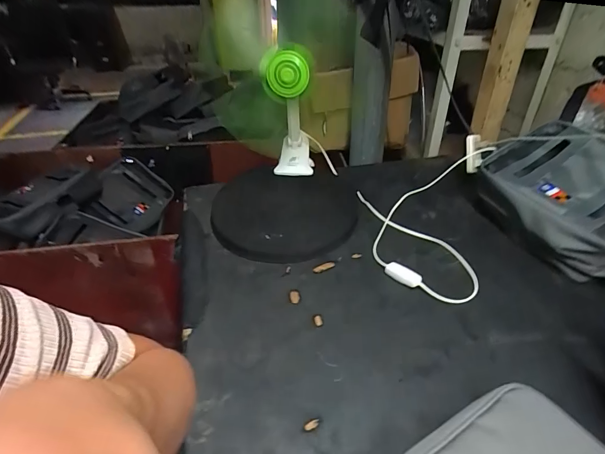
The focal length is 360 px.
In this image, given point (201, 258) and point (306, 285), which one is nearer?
point (306, 285)

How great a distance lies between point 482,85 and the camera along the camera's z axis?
1036 millimetres

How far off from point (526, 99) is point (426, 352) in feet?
4.136

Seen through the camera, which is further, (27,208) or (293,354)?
(27,208)

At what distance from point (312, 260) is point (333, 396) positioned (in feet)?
0.776

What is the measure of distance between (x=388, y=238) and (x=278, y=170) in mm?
285

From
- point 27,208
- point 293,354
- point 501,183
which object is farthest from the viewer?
point 27,208

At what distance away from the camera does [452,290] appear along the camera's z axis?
546 millimetres

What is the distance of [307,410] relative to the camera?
41.0 cm

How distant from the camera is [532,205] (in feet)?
1.879

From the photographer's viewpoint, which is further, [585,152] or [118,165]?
[118,165]

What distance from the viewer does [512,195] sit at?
592 millimetres

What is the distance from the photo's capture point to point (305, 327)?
507mm

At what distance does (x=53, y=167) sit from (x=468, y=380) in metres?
1.395

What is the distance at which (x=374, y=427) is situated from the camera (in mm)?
395

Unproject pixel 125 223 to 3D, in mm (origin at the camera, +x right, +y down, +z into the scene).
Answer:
(-582, -10, 1234)

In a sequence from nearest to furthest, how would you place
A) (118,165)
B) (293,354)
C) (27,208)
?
(293,354)
(27,208)
(118,165)

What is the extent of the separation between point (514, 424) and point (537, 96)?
53.18 inches

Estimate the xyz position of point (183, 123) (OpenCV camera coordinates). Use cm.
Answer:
(-49.2, -43.2, 154.4)

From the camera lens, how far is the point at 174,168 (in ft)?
4.674

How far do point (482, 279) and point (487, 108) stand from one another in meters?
0.694

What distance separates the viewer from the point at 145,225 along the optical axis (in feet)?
4.135

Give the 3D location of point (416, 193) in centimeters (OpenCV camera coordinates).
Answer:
(23.1, -6.7, 71.9)
